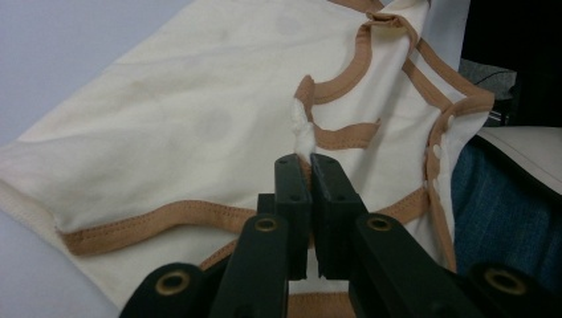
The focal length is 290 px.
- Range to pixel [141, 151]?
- Pixel [141, 151] sits about 15.8 centimeters away.
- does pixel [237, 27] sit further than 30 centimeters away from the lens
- Nope
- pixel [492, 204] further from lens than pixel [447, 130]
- Yep
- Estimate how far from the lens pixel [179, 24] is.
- Somewhere near 21.6 centimeters.
